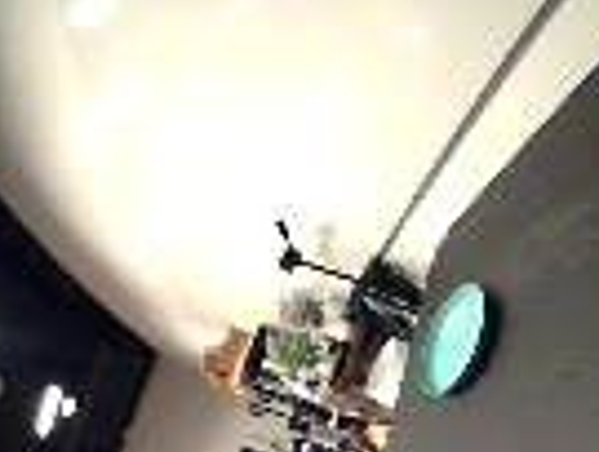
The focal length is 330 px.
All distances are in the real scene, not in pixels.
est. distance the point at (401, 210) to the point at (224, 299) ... 154.0 cm.
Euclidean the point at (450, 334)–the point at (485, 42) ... 64.2 cm.
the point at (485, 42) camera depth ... 64.0 cm.
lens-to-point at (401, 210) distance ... 113.1 cm.
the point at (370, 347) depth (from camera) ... 161.8 cm.
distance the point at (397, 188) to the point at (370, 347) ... 91.5 cm.
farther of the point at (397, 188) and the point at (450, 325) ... The point at (397, 188).
